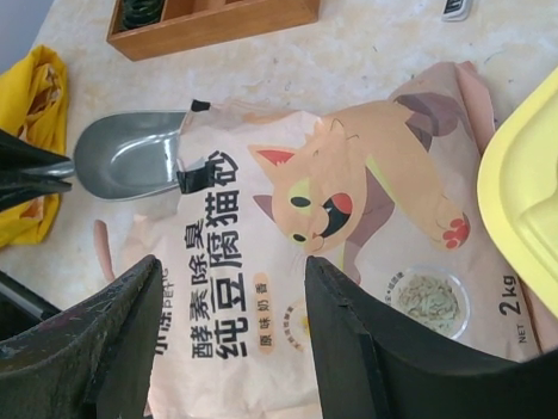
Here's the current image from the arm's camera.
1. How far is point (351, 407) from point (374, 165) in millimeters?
Approximately 243 mm.
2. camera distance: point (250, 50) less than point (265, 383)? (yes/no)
No.
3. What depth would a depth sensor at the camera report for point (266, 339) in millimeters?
Approximately 324 mm.
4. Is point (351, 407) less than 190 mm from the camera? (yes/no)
Yes.
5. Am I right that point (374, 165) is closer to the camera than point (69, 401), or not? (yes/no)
No.
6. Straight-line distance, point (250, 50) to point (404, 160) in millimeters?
Approximately 265 mm.
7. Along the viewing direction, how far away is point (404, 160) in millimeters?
Approximately 319 mm.
